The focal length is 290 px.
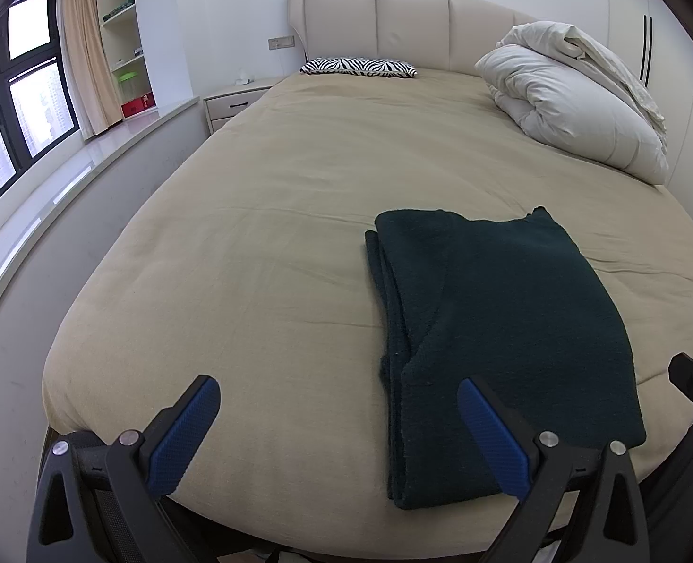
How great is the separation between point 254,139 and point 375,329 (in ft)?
1.61

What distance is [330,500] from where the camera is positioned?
141 mm

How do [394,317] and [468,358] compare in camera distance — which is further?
[394,317]

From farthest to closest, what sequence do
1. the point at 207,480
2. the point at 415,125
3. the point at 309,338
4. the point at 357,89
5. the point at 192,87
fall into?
the point at 192,87 → the point at 357,89 → the point at 415,125 → the point at 309,338 → the point at 207,480

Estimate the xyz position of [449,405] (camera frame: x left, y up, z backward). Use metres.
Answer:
(-0.067, -0.079, -0.166)

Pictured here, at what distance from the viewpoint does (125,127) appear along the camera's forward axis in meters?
1.24

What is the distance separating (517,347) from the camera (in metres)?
0.19

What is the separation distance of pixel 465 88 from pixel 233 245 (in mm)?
1374

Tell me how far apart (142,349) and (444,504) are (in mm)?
268

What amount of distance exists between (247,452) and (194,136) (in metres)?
1.94

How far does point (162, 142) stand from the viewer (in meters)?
1.22

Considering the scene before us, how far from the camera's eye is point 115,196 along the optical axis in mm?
949

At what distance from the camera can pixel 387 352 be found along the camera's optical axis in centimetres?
20.9

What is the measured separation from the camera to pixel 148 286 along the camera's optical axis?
25.9 cm

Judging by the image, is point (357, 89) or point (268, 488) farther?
point (357, 89)

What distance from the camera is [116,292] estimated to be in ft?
0.83

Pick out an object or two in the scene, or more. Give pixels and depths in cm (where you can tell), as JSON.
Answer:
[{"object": "dark green garment", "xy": [501, 323], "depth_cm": 20.6}, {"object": "rolled white duvet", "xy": [573, 102]}, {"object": "zebra pillow", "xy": [361, 66], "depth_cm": 118.7}, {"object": "nightstand", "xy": [233, 104], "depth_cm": 150.4}, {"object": "window ledge", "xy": [57, 175]}, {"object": "beige bed", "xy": [261, 258], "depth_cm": 28.1}]

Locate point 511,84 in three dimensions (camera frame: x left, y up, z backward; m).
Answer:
(-0.516, 0.615, -0.634)
